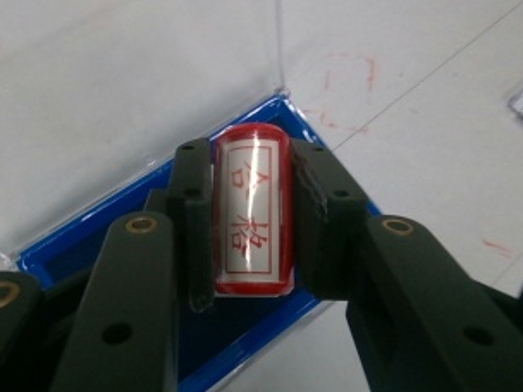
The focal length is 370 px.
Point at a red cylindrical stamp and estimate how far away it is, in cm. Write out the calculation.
Location: (252, 174)
Opposite edges: (252, 124), (252, 294)
Span in pixels = 294 − 124 = 170 px
True span ≈ 4.7 cm
Depth = focal length × true span / span in pixels = 370 × 4.7 / 170 = 10.2 cm
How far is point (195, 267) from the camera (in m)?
0.09
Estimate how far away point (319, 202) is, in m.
0.09
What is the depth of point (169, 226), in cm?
8.0
